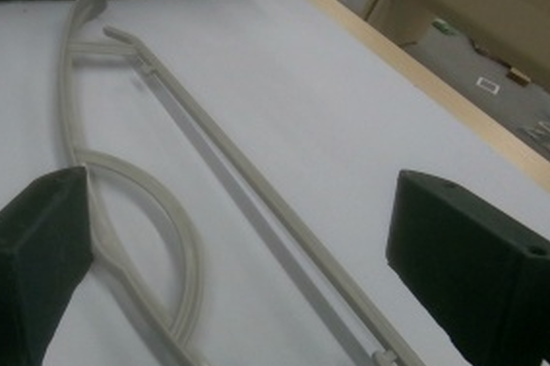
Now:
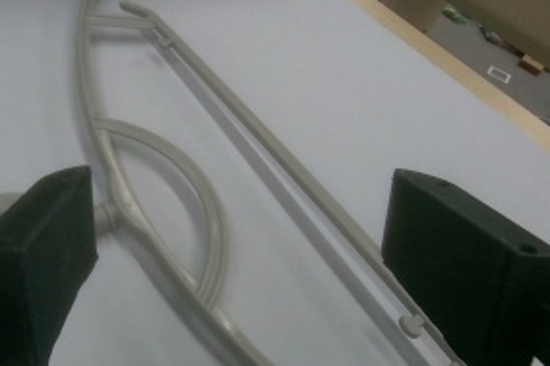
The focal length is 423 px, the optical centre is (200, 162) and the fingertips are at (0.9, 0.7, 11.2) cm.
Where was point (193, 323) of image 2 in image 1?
[168, 362]
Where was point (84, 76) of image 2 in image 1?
[64, 104]
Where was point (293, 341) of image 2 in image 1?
out of view
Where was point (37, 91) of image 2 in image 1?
[17, 121]
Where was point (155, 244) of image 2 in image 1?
[130, 279]
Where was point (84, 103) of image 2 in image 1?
[64, 133]
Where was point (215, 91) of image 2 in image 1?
[197, 119]
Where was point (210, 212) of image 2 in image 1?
[185, 242]
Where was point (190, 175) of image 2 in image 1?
[167, 206]
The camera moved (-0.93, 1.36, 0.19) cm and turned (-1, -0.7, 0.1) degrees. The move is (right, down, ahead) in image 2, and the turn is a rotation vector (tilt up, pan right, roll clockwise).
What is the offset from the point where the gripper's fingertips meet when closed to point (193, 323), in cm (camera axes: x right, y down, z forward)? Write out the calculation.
Same point in image 1: (168, 362)
Lens distortion: small
Corrected for the turn = (168, 362) rotated by (1, 0.7, -0.1) degrees = (174, 353)
Shift in y = 353 − 323 = 30 px
Pixels from centre = 353 − 162 = 191 px
Depth = (focal length × move down − pixels from centre × move ahead) / shift = (423 × 1.36 − 191 × 0.19) / 30 = (575.28 − 36.29) / 30 = 538.99 / 30 = 18.0 cm
Right of the camera = (x − centre x) × depth / focal length = (193 − 200) × 18.0 / 423 = -0.3 cm
Down from the camera = (y − centre y) × depth / focal length = (323 − 162) × 18.0 / 423 = 6.9 cm
From the fingertips = (right, down, depth) − fingertips = (-0.3, 6.9, 18.0) − (0.9, 0.7, 11.2) = (-1.2, 6.2, 6.8) cm
Between the fingers? no
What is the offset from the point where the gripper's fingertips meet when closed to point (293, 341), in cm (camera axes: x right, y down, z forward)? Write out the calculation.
Same point in image 1: out of view, so can't triangulate
Estimated depth ≈ 19.0 cm
Right of the camera = (x − centre x) × depth / focal length = (293 − 200) × 19.0 / 423 = 4.2 cm
Down from the camera = (y − centre y) × depth / focal length = (341 − 162) × 19.0 / 423 = 8.0 cm
From the fingertips = (right, down, depth) − fingertips = (4.2, 8.0, 19.0) − (0.9, 0.7, 11.2) = (3.3, 7.3, 7.8) cm
Between the fingers? no
